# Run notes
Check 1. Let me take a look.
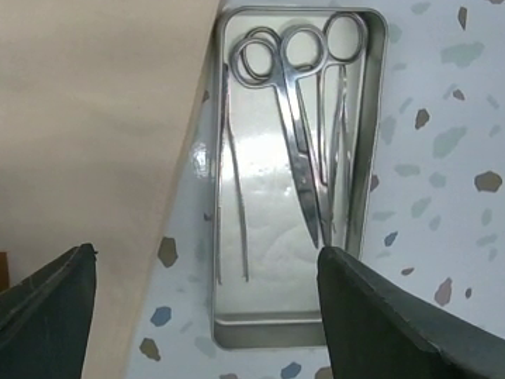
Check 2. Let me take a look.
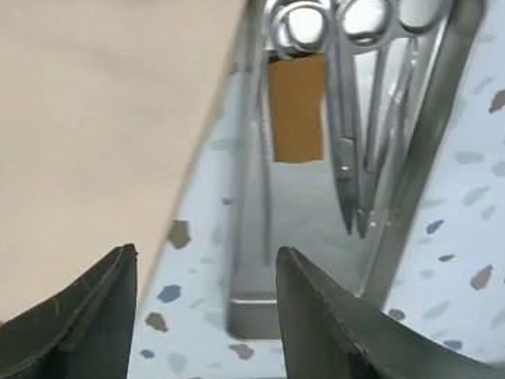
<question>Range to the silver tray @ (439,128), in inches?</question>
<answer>9.9 inches</answer>
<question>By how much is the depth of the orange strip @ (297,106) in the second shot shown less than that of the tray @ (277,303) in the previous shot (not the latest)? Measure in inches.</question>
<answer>4.2 inches</answer>
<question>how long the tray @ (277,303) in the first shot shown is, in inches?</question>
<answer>8.4 inches</answer>
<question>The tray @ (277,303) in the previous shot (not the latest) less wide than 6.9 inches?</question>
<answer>yes</answer>
